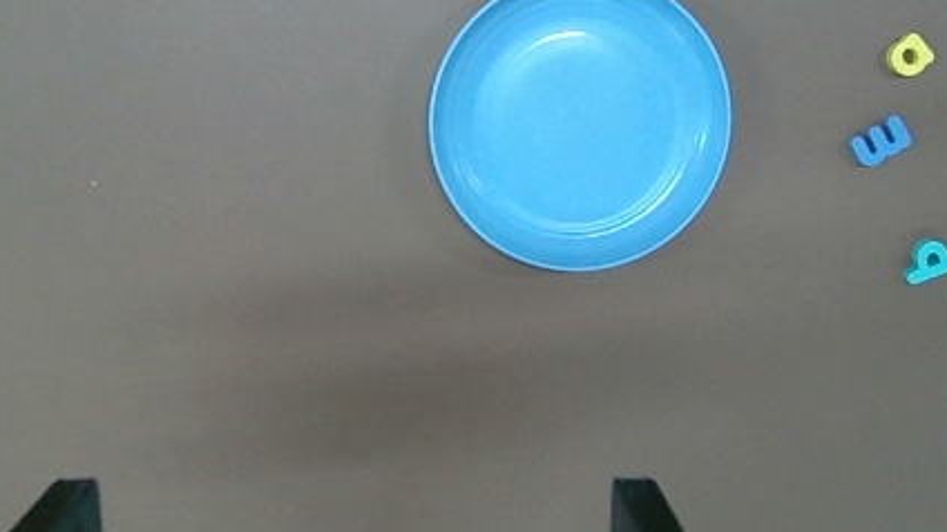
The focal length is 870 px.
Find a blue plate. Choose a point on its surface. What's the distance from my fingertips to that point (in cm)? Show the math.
Where the fingertips would meet: at (359, 498), depth: about 16.4 cm
Blue plate: at (577, 121), depth: about 58.1 cm
Ahead = object depth - fingertip depth = 58.1 - 16.4 = 41.7 cm
Right of the fingertips: about 12.0 cm
Down from the fingertips: about -9.5 cm
Distance = sqrt(ahead^2 + right^2 + down^2) = sqrt(41.7^2 + 12.0^2 + (-9.5)^2) = 44.4 cm
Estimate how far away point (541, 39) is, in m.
0.57
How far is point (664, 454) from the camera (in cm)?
61.6
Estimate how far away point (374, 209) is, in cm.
59.9
